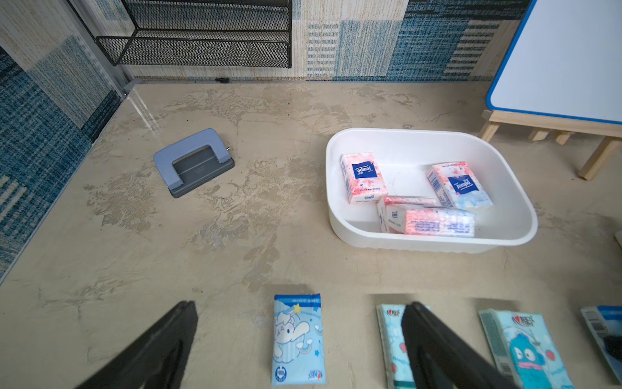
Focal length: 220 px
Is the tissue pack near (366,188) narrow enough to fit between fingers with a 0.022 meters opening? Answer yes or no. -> no
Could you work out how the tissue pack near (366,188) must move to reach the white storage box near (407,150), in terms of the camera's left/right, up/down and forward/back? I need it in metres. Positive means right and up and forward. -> [0.075, 0.055, 0.036]
